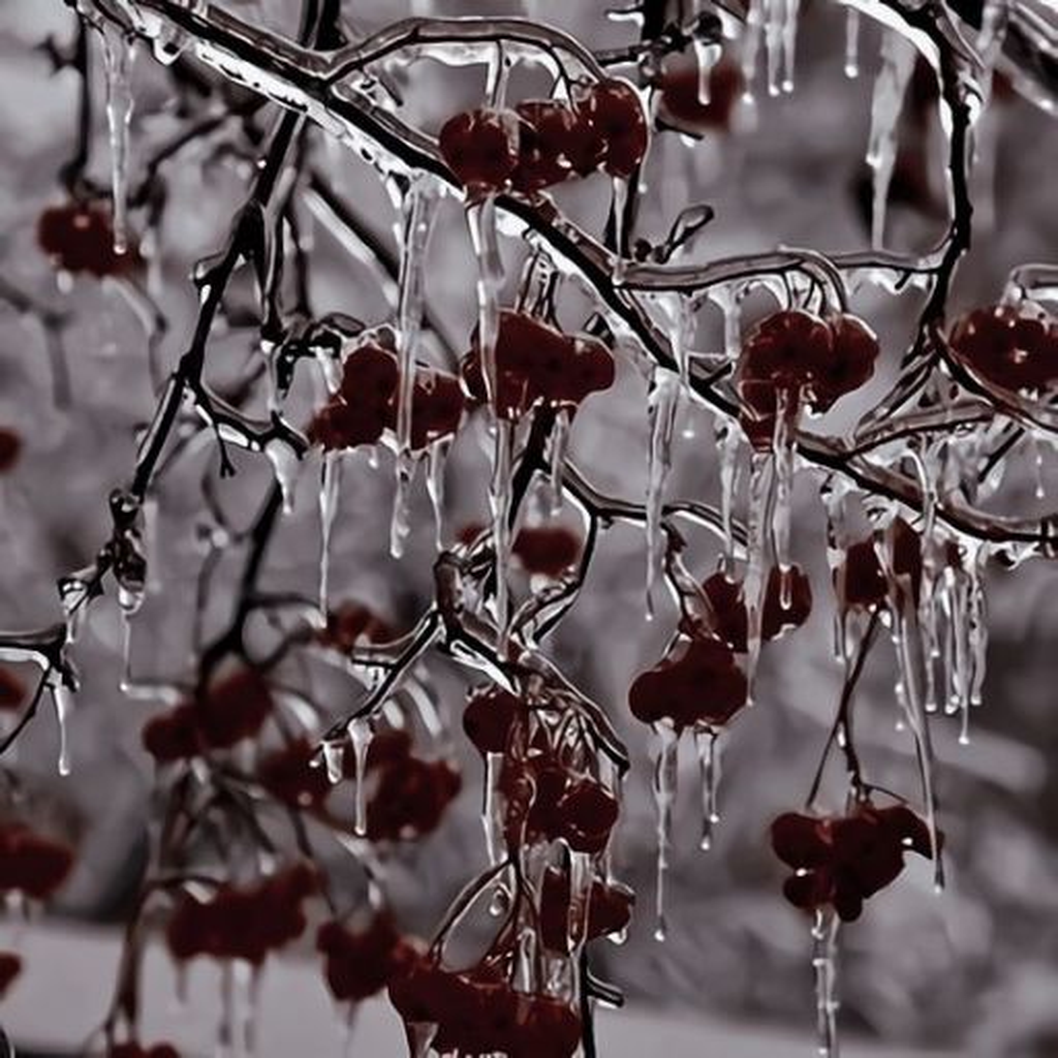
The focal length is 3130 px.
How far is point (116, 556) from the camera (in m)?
0.565
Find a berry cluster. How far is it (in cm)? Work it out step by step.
Position in the image: (548, 141)
Edges: (445, 160), (647, 125)
Size in the image = √((647 − 445)² + (160 − 125)²) = 205 px
Actual size ≈ 3.2 cm
Distance = focal length × actual size ÷ size in the image = 3130 × 3.2 ÷ 205 = 48.9 cm
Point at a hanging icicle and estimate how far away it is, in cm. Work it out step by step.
Position in the image: (408, 337)
Edges: (395, 556), (420, 176)
Size in the image = √((420 − 395)² + (556 − 176)²) = 381 px
Actual size ≈ 6.1 cm
Distance = focal length × actual size ÷ size in the image = 3130 × 6.1 ÷ 381 = 50.1 cm
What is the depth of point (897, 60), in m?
0.563
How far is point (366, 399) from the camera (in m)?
0.543
